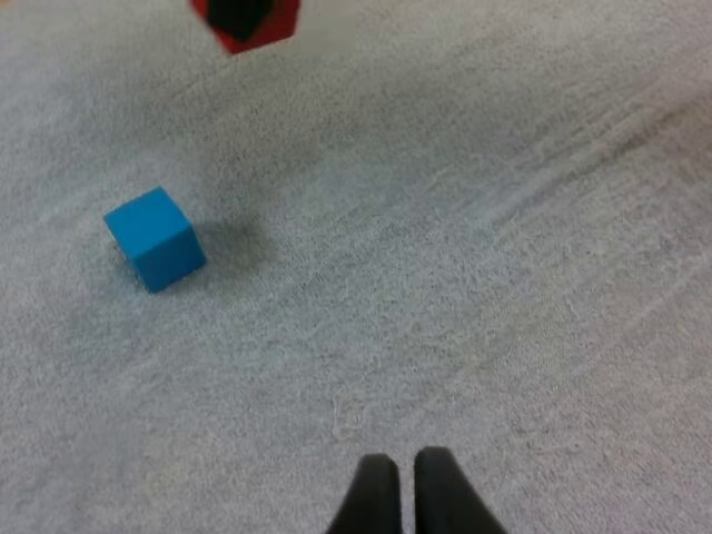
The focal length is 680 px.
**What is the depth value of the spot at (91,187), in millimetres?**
Maybe 465 mm.

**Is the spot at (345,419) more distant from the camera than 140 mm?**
yes

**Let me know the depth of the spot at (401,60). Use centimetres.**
Estimated at 53 cm.

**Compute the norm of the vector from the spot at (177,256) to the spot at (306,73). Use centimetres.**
Just about 20 cm.

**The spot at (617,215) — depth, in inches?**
Roughly 17 in from the viewpoint.

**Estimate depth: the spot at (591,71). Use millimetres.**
Estimated at 508 mm.

